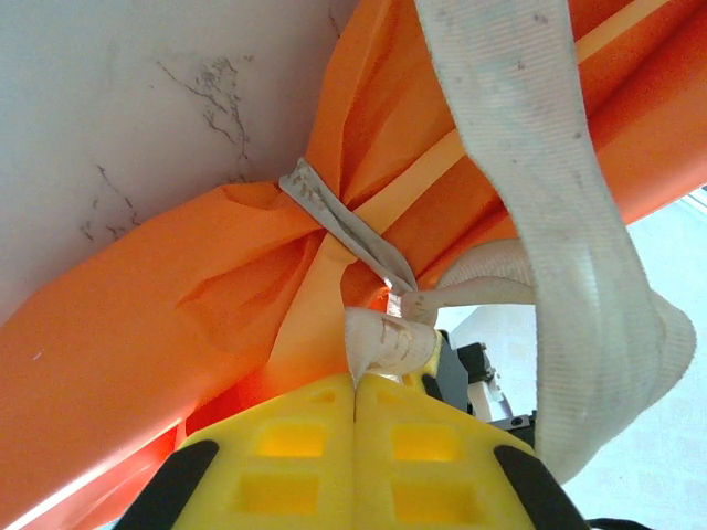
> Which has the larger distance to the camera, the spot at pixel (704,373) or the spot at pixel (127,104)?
The spot at pixel (704,373)
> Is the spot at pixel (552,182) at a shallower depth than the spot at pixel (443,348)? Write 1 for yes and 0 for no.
1
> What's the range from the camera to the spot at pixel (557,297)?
About 74 mm
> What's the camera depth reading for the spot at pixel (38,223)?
About 101 mm
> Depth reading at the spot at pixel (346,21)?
About 116 mm
